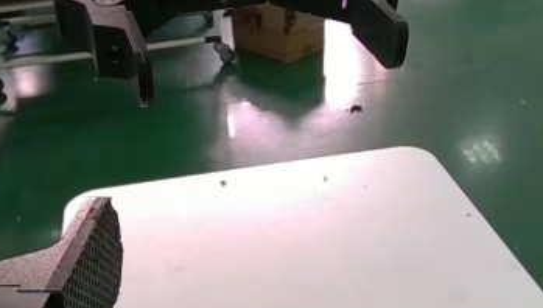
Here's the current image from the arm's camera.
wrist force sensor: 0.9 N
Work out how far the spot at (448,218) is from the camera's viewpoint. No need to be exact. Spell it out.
ninety-four centimetres
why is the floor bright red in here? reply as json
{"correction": "the floor isn't red, it's green and shiny"}
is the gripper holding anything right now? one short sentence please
no, the gripper doesn't appear to be holding anything.
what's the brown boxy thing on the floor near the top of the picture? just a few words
a cardboard box
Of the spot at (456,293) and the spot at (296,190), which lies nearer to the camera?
the spot at (456,293)
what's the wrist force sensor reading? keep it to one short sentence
the wrist force sensor reads 0.9 N.
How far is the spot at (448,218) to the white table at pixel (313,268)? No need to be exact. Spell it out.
twenty-two centimetres
